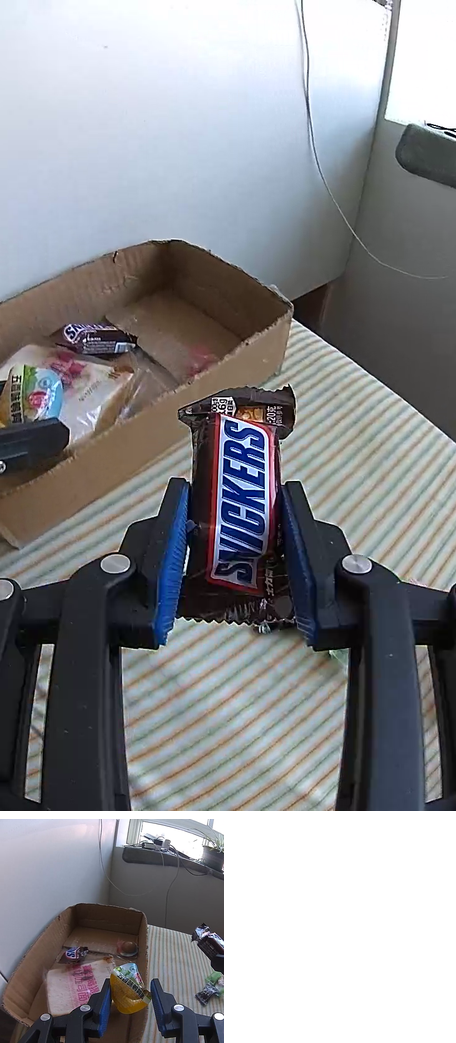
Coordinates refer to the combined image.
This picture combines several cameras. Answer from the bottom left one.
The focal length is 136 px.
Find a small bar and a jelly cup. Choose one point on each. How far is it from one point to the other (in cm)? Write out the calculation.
Small bar: pixel (74, 953), depth ≈ 19.0 cm
Jelly cup: pixel (129, 990), depth ≈ 10.3 cm
Offset across the image ≈ 8.8 cm
Depth offset = 19.0 - 10.3 = 8.7 cm
Straight-line distance = √(offset across the image² + depth offset²) = √(8.8² + 8.7²) = 12.4 cm
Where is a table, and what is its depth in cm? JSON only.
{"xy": [179, 950], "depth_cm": 29.9}
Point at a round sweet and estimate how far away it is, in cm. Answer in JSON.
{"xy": [128, 947], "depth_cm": 26.1}
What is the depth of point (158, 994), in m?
0.09
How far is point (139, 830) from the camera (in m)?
0.91
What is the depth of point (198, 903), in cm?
60.6
